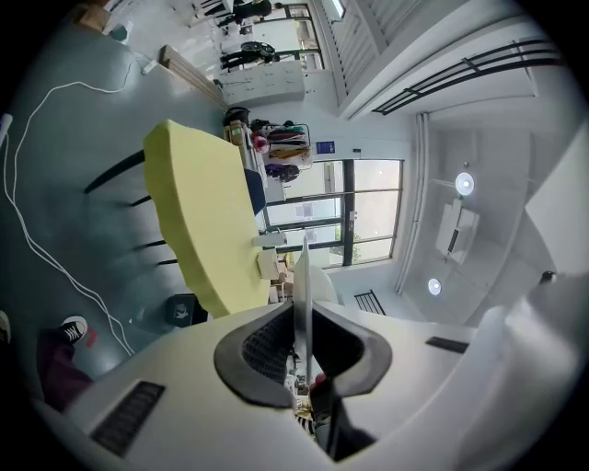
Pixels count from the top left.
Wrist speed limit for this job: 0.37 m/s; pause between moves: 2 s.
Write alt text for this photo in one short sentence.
A sideways wide-angle view of a bright indoor room with a covered table, windows and ceiling lights.
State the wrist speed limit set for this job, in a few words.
0.37 m/s
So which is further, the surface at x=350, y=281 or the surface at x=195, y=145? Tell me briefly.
I'd go with the surface at x=350, y=281.
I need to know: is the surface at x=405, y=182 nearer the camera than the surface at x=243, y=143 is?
no
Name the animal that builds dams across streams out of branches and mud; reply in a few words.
The beaver
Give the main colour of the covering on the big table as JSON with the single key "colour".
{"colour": "yellow"}
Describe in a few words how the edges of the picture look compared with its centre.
Dark, with blacked-out corners
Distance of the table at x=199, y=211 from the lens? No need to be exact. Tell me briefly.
Maybe 0.4 meters.
